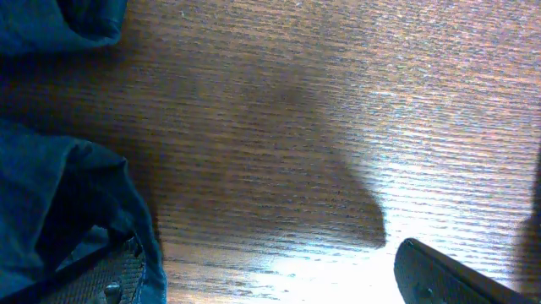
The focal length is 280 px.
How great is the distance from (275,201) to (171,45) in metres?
0.064

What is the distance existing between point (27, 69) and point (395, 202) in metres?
0.133

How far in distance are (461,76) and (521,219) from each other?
6.2cm

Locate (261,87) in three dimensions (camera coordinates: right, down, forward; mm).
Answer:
(-2, -22, 93)

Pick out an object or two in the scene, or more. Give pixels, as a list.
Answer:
- clothes [58,203]

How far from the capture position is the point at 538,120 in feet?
0.332

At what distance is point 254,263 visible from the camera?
3.96 inches

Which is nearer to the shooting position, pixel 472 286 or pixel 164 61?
pixel 472 286

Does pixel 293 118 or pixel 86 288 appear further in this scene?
pixel 293 118

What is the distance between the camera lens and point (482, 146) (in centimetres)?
10.1

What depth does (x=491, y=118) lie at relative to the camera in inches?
3.93

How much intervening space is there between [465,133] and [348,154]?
0.044m

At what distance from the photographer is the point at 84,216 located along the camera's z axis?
0.090 metres

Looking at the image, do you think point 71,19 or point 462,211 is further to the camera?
point 462,211

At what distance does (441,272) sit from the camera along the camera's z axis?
7.2cm

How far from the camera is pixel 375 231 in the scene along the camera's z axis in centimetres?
10.2

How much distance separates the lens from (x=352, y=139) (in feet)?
0.320

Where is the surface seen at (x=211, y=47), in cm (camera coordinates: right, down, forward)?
(-1.9, -3.4, 9.1)
